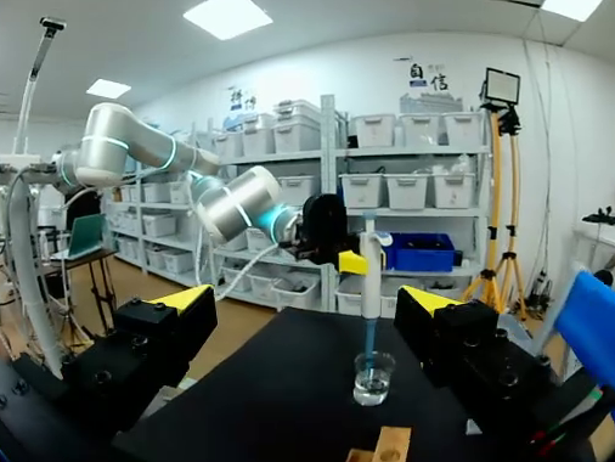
Pixel (423, 69) vs pixel (225, 105), which is nearer the lens?
(A) pixel (225, 105)
(B) pixel (423, 69)
(B) pixel (423, 69)
does pixel (361, 72) sit further than 500 centimetres away from the lens
(A) No
(B) Yes
(A) No
Under 200 centimetres from the camera, pixel (136, 111)?
(A) Yes
(B) No
(B) No
What's the range from the camera to pixel (114, 214)?
(A) 329 centimetres
(B) 1048 centimetres
(C) 587 centimetres
(D) 184 centimetres
(A) 329 centimetres
